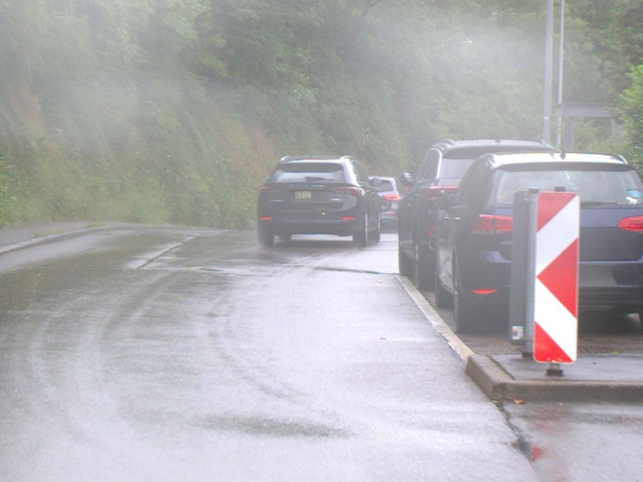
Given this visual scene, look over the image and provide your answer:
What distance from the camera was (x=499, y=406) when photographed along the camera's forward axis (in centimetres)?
1256

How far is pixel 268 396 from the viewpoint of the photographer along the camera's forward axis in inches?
502

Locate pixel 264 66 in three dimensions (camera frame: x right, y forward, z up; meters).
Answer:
(-2.01, 74.19, 6.04)

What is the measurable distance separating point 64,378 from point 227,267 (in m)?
1.93

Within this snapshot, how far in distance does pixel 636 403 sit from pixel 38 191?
2875 cm

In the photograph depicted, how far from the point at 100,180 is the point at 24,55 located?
5.55 m

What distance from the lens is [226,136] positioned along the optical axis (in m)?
69.9

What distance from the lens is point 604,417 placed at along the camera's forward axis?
40.8 ft

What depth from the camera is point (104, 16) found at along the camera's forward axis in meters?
52.9

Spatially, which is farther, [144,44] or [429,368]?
[144,44]

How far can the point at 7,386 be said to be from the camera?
13.3 meters

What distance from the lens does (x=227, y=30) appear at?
71694 millimetres

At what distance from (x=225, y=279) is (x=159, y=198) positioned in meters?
42.9

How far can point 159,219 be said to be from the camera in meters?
55.5

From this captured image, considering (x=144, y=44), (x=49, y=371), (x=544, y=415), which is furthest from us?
(x=144, y=44)

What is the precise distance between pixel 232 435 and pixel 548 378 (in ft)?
7.52

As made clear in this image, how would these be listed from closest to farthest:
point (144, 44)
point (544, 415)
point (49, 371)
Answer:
point (544, 415), point (49, 371), point (144, 44)

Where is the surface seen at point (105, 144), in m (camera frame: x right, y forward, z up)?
(-5.25, 51.66, 2.34)

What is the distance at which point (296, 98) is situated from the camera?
79845mm

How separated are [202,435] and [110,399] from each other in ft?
5.42

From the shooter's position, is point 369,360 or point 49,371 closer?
point 369,360

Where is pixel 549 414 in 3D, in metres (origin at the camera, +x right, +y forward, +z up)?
(1.32, 12.44, -1.00)

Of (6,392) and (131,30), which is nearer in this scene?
(6,392)
